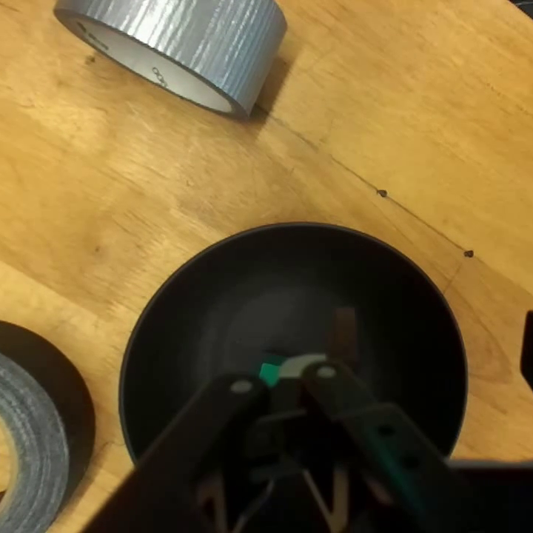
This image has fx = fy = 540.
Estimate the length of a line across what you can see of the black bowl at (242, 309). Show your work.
Actual size ≈ 16.2 cm
Opposite edges: (128, 342), (460, 337)
Size in pixels = √((460 - 128)² + (342 - 337)²) = 332 px
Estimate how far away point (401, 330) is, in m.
0.318
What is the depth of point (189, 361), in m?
0.303
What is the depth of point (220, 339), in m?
0.314
